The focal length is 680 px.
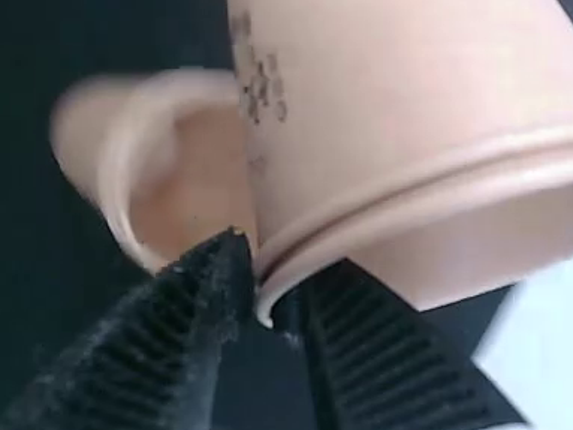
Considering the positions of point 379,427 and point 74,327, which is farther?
point 74,327

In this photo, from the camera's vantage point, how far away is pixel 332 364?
3.94 inches

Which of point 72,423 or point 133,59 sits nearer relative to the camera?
point 72,423

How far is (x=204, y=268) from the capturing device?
12.1cm

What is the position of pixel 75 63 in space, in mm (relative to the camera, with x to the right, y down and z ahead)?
(-93, -67, 300)

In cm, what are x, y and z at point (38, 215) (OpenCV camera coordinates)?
(-11.1, 0.0, 31.0)

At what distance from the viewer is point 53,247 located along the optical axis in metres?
0.318

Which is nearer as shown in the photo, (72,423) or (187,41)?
(72,423)

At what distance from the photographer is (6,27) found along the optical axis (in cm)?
28.0

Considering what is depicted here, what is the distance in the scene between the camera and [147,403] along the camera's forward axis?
9.3 cm

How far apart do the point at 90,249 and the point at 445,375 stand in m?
0.260

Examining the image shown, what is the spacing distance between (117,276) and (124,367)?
250mm

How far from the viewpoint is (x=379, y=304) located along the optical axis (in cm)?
11.0

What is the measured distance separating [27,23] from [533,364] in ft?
1.163

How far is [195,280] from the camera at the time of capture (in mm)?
118

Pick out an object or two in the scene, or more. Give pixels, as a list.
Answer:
- paper cup (428,90)

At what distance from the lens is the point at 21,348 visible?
1.057 ft

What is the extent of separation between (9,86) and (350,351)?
0.772 feet
